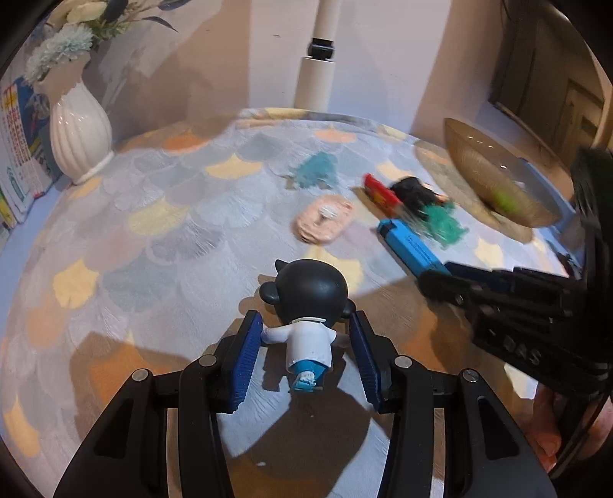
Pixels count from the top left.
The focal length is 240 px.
In the real scene, the surface at (x=238, y=356) and the surface at (x=392, y=156) are separated by 304 millimeters, point to point.
Taking the surface at (x=238, y=356) as the reference, the surface at (x=292, y=265) is farther away by 43 millimeters.
From the look of it, the figurine at pixel (x=308, y=306) is 109 millimeters from the camera.
The depth of the surface at (x=460, y=182) is 291 millimeters.
The Euclidean distance from the surface at (x=190, y=87) to the figurine at pixel (x=308, y=306) measures 386 millimeters.
